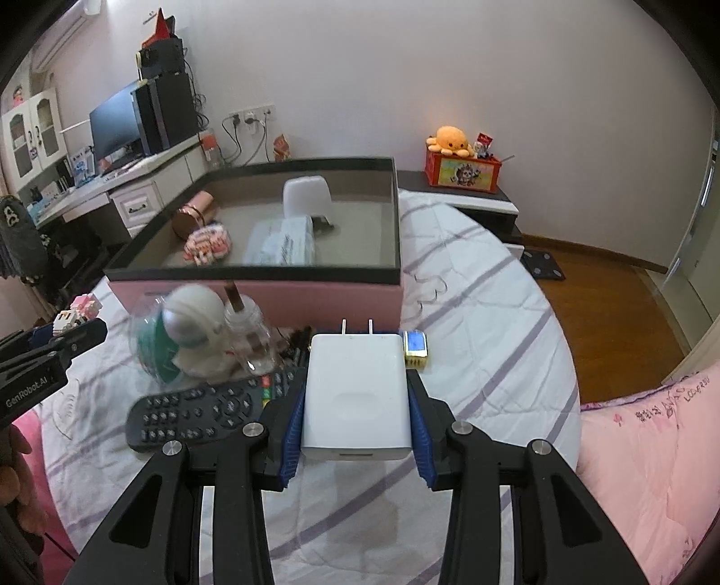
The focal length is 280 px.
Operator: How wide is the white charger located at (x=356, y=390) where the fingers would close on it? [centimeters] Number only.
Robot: 3.8
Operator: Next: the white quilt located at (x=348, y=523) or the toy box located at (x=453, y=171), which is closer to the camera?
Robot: white quilt
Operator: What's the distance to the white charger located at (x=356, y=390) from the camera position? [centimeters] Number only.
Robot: 9.9
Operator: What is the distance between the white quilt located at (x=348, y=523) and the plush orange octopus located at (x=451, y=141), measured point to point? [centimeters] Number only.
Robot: 125.7
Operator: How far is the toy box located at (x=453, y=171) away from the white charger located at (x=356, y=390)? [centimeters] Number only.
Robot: 123.5
